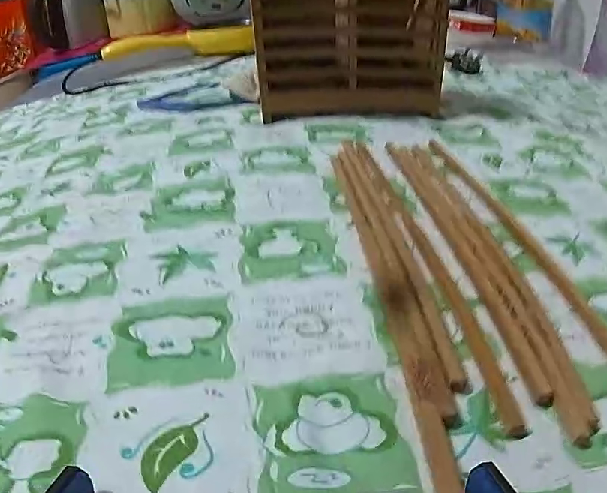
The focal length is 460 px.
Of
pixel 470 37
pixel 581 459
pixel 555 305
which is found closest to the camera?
pixel 581 459

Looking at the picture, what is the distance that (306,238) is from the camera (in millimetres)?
207

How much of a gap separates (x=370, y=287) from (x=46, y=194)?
0.213 m

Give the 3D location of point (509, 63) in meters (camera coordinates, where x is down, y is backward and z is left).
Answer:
(-0.274, -0.579, -0.290)

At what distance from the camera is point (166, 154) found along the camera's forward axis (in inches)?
11.64

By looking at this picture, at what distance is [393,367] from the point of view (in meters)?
0.144

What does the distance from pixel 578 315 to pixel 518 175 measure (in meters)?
0.129

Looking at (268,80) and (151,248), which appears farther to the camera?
(268,80)

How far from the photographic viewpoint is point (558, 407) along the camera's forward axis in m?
0.126

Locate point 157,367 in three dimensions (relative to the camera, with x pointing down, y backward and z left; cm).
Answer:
(3.9, -14.4, 4.8)

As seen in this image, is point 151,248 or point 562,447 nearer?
point 562,447

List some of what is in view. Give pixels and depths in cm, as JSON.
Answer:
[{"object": "chopsticks", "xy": [489, 285], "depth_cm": 17.5}, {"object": "tabletop", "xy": [130, 356], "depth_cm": 14.8}, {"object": "wooden holder", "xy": [351, 48], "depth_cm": 32.2}]

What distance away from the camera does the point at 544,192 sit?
251 millimetres

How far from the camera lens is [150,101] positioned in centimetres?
39.5

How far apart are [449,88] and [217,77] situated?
0.786 feet

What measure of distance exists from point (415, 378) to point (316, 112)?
26.7cm

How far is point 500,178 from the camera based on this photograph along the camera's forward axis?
0.869ft

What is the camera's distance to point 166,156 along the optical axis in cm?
29.3
